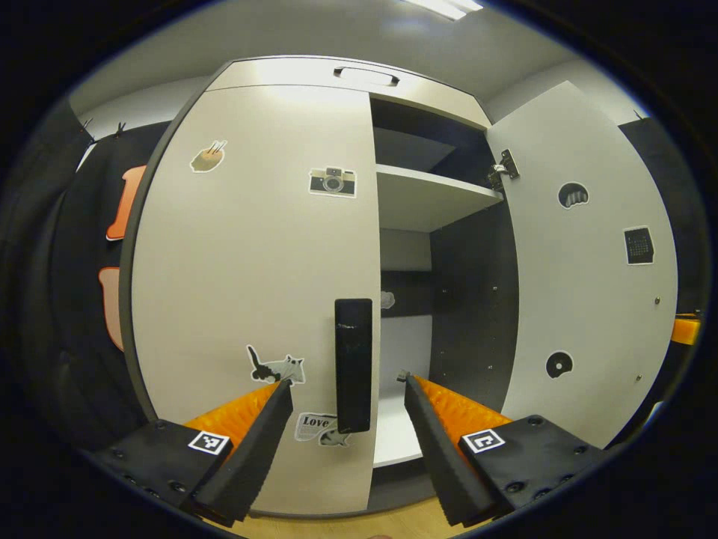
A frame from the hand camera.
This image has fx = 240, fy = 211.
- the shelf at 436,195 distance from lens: 14.6 in
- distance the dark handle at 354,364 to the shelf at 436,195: 12.9 in
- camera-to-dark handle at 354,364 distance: 6.9 in
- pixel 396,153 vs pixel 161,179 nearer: pixel 161,179
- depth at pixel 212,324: 7.1 in
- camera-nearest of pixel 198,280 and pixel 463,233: pixel 198,280
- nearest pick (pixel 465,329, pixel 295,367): pixel 295,367
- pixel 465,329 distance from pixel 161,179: 22.9 in
